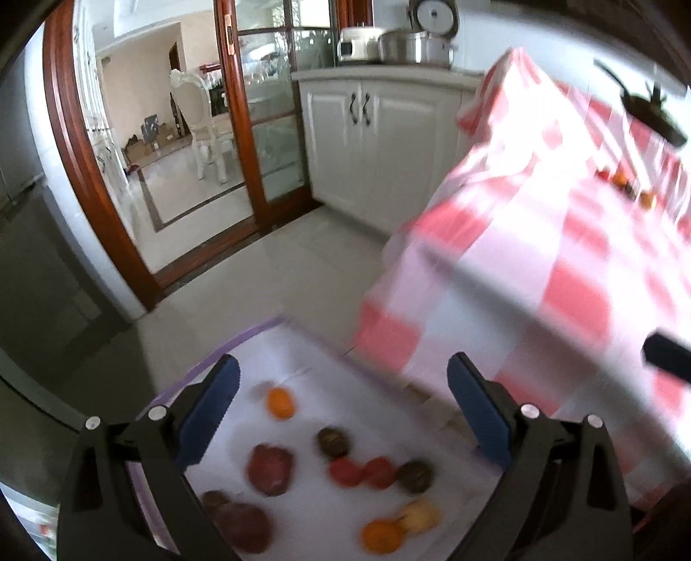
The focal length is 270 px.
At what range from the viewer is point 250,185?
1.272 meters

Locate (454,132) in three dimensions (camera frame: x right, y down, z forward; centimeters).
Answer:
(32.6, -45.0, 64.9)

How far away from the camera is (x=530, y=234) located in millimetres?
165

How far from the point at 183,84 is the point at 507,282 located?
8.007 ft

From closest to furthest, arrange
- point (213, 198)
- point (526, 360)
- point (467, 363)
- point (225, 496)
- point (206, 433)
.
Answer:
1. point (206, 433)
2. point (467, 363)
3. point (526, 360)
4. point (225, 496)
5. point (213, 198)

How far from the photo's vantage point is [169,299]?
1098 mm

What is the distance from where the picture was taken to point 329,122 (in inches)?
39.46

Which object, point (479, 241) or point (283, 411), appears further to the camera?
point (283, 411)

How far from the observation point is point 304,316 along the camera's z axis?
101.4 centimetres

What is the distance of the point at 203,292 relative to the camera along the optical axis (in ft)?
3.681

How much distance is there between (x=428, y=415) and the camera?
0.192 m

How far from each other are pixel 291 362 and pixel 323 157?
1106 mm

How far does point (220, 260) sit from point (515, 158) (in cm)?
134.1

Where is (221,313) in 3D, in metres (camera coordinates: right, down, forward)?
(-0.517, 0.124, 1.033)

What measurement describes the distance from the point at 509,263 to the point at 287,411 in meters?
0.276

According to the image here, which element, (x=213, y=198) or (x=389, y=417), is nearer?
(x=389, y=417)

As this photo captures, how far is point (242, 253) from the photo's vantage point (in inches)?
51.34
